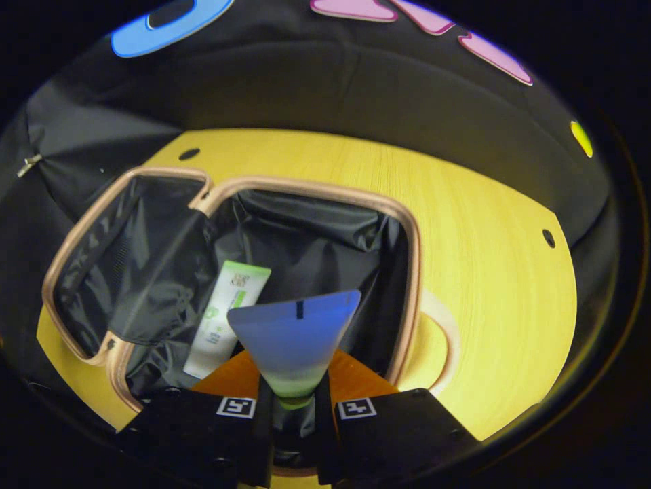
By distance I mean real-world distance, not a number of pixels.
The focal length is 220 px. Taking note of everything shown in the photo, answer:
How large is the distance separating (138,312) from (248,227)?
0.570 feet

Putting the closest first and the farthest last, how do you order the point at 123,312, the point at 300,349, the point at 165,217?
1. the point at 300,349
2. the point at 123,312
3. the point at 165,217

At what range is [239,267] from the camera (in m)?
0.224

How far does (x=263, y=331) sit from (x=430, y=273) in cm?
25.0

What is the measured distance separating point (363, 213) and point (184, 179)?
9.19 inches

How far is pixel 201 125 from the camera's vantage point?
0.425 metres

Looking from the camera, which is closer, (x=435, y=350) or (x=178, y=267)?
(x=178, y=267)

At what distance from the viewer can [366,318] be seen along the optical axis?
0.645ft

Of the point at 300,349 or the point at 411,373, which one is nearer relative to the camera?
the point at 300,349

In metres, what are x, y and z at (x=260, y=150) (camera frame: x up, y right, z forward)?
(0.219, -0.125, 0.391)

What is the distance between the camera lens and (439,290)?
24.5cm

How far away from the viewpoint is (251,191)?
23.4 centimetres

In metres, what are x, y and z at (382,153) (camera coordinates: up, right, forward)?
(0.206, 0.121, 0.399)

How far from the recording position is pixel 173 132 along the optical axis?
429mm

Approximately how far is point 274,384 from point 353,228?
0.615ft

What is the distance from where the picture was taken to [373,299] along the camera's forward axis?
0.679 ft

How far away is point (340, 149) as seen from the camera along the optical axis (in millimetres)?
399

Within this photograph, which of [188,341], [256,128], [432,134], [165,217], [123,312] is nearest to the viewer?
[123,312]

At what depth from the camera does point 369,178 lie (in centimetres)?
35.3

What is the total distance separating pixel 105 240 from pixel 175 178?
14.6 cm

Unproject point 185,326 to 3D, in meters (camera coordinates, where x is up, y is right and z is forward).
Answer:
(-0.097, -0.142, 0.177)

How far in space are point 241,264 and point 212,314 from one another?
2.82 inches
